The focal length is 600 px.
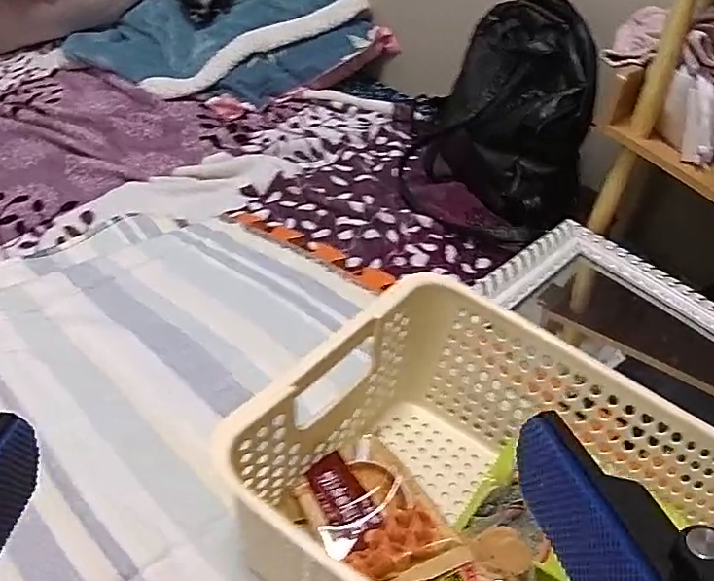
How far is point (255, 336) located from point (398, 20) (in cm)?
85.4

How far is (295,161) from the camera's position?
2.767 ft

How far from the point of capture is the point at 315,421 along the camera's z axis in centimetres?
31.4

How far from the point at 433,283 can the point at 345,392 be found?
0.277ft

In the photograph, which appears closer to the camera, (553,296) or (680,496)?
(680,496)

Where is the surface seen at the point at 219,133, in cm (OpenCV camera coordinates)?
(-20.6, -23.8, 87.1)

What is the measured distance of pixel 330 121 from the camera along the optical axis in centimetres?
96.4

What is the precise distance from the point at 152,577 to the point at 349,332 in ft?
0.57

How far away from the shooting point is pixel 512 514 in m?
0.32

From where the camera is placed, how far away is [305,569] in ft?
0.82

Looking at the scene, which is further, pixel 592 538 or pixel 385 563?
pixel 385 563

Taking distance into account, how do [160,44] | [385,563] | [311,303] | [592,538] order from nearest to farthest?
[592,538] < [385,563] < [311,303] < [160,44]

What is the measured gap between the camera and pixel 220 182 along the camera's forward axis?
76.0 centimetres

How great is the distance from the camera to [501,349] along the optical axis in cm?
36.0

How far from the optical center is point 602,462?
1.115ft

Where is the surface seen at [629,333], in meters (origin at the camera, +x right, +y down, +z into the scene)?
(0.272, 0.045, 0.552)

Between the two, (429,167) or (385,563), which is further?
(429,167)

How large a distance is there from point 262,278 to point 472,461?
0.24m

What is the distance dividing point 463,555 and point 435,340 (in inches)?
5.73

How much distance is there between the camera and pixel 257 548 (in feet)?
0.91

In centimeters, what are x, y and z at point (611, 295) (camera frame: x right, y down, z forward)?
(27.1, 0.8, 59.8)

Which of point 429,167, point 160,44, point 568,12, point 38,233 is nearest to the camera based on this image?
point 38,233

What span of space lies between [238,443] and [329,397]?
9.8cm
